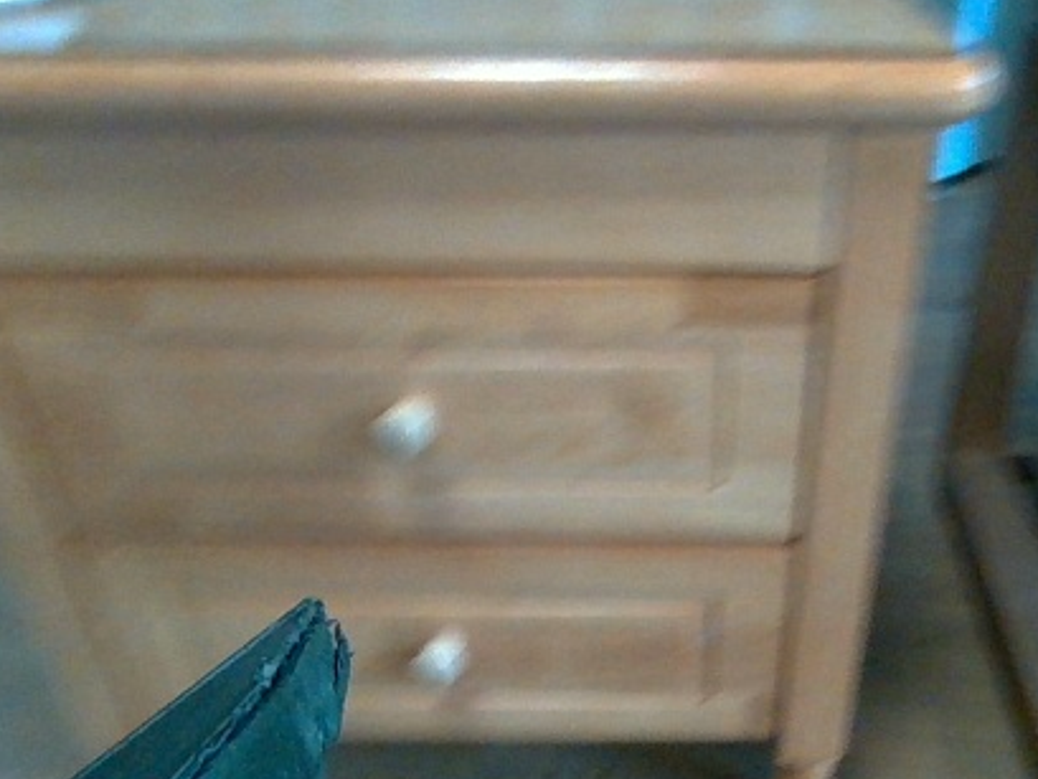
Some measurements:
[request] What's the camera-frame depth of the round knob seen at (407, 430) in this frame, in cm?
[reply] 47.1 cm
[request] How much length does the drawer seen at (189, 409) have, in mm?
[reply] 375 mm
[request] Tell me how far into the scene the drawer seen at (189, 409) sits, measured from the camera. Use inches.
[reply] 18.5 in
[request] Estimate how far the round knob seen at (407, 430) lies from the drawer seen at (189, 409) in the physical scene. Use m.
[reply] 0.103 m
